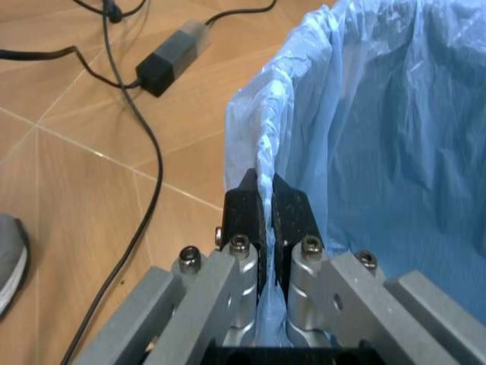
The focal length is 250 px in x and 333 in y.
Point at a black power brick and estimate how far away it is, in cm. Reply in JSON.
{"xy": [173, 57], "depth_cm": 47.7}
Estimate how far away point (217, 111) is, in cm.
45.8
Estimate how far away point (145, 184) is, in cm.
38.4
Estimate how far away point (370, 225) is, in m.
0.212
